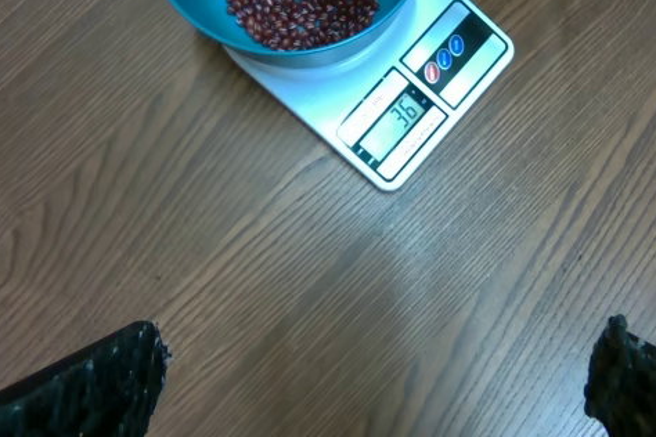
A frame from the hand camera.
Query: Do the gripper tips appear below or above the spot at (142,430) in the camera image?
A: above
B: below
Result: A
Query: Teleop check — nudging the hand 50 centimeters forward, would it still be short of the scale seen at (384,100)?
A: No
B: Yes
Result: A
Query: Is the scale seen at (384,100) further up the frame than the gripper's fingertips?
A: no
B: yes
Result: B
